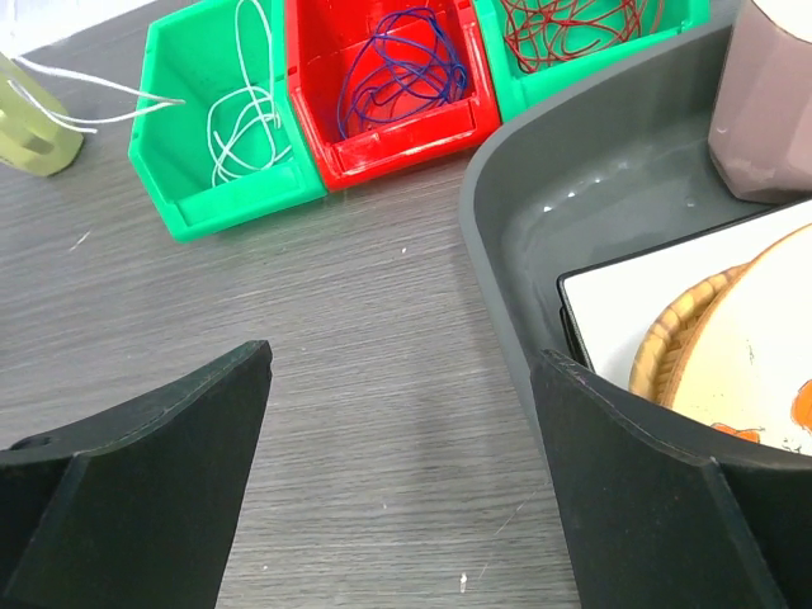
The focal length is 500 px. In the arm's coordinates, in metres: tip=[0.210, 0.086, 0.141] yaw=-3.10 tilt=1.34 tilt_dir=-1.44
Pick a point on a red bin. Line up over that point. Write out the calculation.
Red bin: pixel (327, 31)
Spot straight below the gripper: (485, 441)
Offset right in the picture: about -0.103 m
Offset up in the picture: about 0.324 m
Picture right, in the arm's axes = (cos(yaw), sin(yaw)) = (cos(-3.10), sin(-3.10)) = (-0.999, -0.042)
Picture up, in the arm's axes = (-sin(yaw), cos(yaw)) = (0.042, -0.999)
Move = offset right * picture right + offset up * picture up = -0.103 * (-0.999, -0.042) + 0.324 * (0.042, -0.999) = (0.117, -0.319) m
Goal = tip + move = (0.210, 0.086) + (0.117, -0.319) = (0.327, -0.233) m
Distance to move = sqrt(0.117^2 + (-0.319)^2) = 0.340 m
Lined up before the move (within 0.02 m)? 0.340 >= 0.02, so no
